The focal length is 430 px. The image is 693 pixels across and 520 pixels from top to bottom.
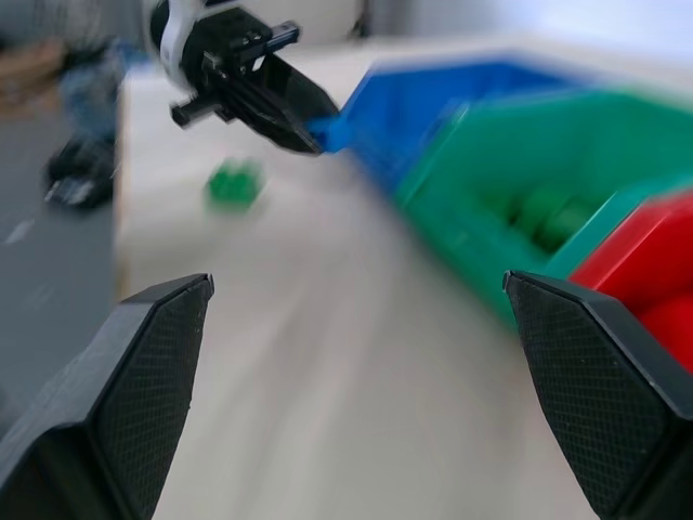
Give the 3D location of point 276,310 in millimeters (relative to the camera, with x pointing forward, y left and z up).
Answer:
(232, 34, -28)

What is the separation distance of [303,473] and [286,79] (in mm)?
235

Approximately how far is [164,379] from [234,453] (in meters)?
0.108

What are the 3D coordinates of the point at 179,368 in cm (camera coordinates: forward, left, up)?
(8.0, 3.0, -2.1)

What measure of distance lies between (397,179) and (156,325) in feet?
0.716

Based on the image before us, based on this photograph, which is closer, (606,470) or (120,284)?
(606,470)

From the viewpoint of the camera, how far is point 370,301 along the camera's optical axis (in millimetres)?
234

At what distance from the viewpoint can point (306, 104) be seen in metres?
0.278

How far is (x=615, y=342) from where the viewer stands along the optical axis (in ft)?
0.216

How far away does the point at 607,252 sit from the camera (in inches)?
6.46

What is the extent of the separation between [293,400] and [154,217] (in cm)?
19.7

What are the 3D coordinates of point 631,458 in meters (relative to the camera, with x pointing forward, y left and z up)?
(0.062, -0.042, -0.029)

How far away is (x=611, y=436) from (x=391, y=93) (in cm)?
32.6

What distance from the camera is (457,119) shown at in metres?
0.241

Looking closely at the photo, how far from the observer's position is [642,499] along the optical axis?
0.061m

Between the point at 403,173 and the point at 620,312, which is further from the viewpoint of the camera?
the point at 403,173

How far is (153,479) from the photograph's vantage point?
6.9 cm

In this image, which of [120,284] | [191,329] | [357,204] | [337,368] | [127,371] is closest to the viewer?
[127,371]

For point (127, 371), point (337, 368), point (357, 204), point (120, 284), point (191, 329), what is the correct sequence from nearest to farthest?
point (127, 371), point (191, 329), point (337, 368), point (120, 284), point (357, 204)

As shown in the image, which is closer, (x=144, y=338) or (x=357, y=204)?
(x=144, y=338)

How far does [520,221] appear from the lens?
261 mm

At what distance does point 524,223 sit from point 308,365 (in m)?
0.156

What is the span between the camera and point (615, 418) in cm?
6.5
